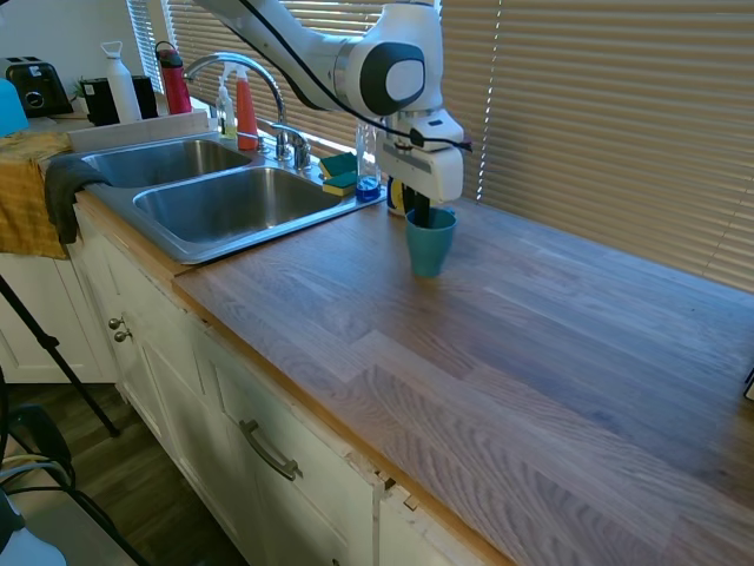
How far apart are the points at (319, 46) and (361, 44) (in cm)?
7.0
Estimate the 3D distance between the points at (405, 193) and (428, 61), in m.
0.213
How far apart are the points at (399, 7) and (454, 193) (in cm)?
24.5
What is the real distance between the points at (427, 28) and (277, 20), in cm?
18.6
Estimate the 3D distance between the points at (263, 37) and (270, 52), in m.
0.023
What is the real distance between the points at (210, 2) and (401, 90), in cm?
23.5
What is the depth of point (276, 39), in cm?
55.7
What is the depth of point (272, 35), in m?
0.551
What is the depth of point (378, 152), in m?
0.787
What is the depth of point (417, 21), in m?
0.579
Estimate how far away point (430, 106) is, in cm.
64.1
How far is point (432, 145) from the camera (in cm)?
62.2
